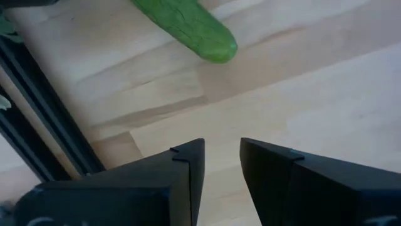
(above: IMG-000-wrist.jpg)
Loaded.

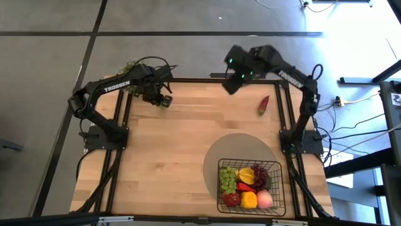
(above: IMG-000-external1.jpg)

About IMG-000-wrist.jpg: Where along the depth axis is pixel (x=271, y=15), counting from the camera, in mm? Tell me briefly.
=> Pixel (x=271, y=15) is at a depth of 202 millimeters.
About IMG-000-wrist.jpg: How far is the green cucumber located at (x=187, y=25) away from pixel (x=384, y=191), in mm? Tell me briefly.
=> From the green cucumber located at (x=187, y=25) to pixel (x=384, y=191) it is 169 millimeters.
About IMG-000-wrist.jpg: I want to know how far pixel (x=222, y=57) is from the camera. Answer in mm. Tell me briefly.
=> The estimated depth of pixel (x=222, y=57) from the camera is 186 millimeters.
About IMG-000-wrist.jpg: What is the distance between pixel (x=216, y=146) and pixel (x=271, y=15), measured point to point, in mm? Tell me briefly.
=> The direct distance between pixel (x=216, y=146) and pixel (x=271, y=15) works out to 158 millimeters.
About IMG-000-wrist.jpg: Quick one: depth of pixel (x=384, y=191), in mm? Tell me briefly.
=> Pixel (x=384, y=191) has a depth from the camera of 39 millimeters.
